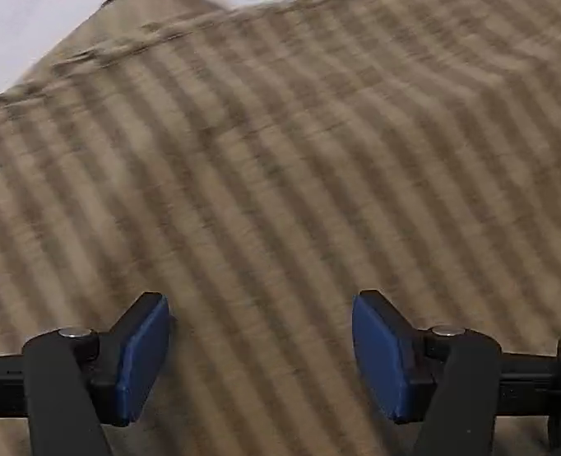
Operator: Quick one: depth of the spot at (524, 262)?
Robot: Approx. 175mm.
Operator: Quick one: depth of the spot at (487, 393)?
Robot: Approx. 82mm.
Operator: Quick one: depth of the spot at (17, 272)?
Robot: Approx. 161mm.
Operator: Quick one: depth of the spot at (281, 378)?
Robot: Approx. 164mm.
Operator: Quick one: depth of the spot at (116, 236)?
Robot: Approx. 165mm.
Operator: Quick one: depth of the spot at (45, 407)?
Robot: Approx. 79mm.
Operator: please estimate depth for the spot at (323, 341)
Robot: Approx. 168mm.
